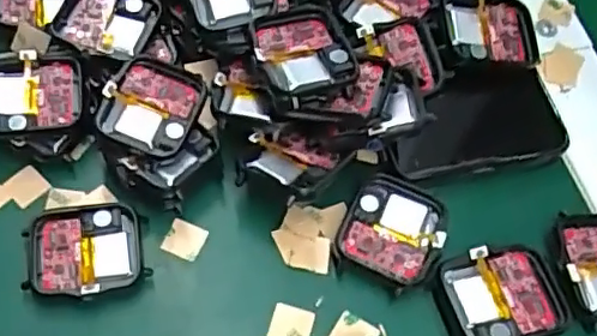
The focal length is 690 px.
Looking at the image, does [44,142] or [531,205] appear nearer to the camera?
[44,142]

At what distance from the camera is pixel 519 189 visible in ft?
1.032

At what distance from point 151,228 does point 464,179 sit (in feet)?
0.440

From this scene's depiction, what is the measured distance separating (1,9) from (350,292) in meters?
0.207

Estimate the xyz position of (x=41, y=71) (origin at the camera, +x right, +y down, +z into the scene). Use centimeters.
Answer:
(-11.0, -4.1, 28.6)

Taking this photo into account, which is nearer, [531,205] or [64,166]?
[64,166]

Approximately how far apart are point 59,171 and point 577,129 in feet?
1.153

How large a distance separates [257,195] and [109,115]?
0.069 meters

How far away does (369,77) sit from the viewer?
0.927 ft

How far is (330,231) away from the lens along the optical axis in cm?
28.7

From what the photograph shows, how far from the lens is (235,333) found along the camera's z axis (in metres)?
0.262

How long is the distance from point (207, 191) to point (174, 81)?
0.048 m

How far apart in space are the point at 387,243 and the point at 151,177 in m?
0.096

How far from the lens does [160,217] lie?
27.8 cm

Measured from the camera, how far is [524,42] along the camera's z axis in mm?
322

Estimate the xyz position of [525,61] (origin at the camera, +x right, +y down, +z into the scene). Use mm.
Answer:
(97, -46, 316)

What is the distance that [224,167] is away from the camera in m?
0.283

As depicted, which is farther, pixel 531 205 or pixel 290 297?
pixel 531 205

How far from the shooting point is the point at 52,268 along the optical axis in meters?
0.256

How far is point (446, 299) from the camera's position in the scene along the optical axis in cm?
27.0

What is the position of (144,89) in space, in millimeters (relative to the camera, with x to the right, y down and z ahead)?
(-63, -32, 279)
